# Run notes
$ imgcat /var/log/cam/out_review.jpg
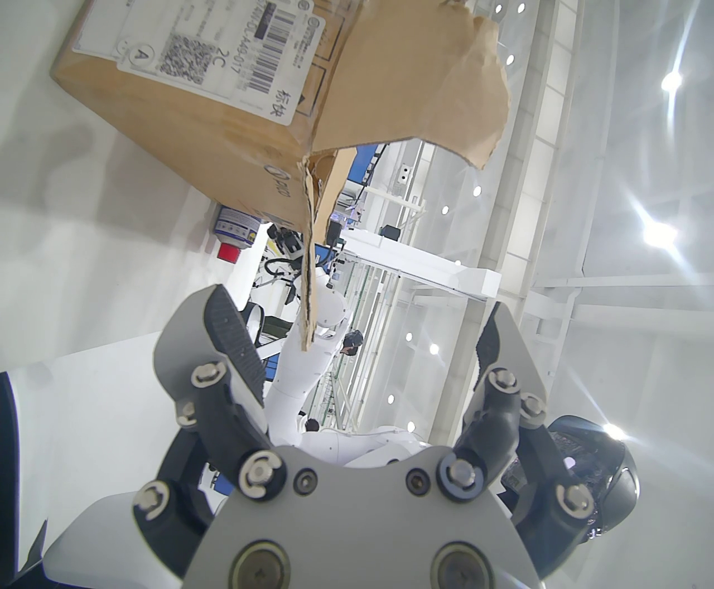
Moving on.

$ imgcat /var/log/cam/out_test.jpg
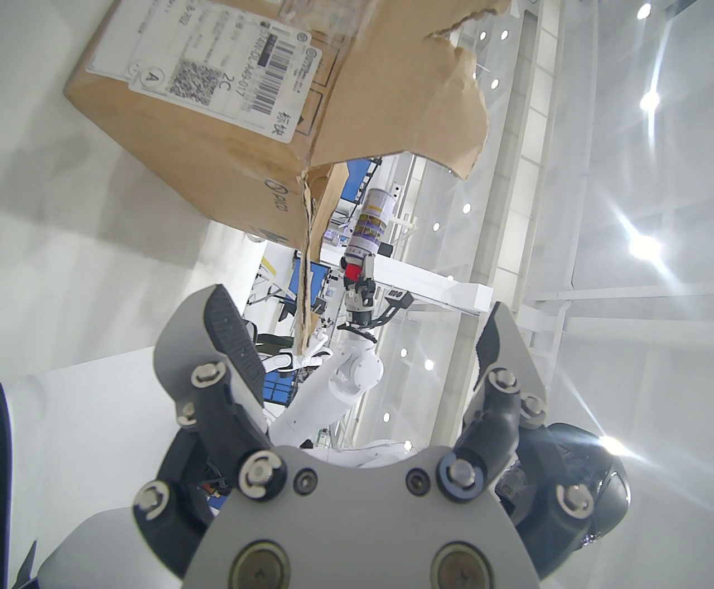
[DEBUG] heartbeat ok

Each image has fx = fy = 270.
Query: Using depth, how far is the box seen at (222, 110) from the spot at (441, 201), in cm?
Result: Just about 693.4 centimeters.
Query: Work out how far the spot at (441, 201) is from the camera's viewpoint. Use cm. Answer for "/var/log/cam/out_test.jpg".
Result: 646.9 centimeters.
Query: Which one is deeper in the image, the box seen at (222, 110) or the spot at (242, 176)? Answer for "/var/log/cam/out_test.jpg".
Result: The spot at (242, 176) is further.
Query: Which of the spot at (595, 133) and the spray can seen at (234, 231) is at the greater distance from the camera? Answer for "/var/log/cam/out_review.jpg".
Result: The spot at (595, 133) is the more distant one.
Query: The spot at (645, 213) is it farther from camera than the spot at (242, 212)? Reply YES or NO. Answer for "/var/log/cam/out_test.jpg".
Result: YES
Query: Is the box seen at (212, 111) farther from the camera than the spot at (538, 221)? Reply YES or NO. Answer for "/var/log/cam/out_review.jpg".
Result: NO
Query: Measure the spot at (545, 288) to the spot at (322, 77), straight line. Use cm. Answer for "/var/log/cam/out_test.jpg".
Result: Around 561.6 centimeters, point to point.
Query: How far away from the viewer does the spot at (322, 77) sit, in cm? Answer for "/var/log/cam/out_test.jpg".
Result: Estimated at 17.9 centimeters.
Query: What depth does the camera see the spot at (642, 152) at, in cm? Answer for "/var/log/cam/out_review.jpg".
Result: 362.0 centimeters or so.
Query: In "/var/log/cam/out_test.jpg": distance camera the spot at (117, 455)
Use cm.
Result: About 34.2 centimeters from the camera.
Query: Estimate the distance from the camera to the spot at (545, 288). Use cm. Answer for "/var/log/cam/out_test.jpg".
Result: I'd estimate 473.0 centimeters.
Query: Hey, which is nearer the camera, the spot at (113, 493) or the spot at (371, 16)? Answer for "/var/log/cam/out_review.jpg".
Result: The nearer one is the spot at (371, 16).
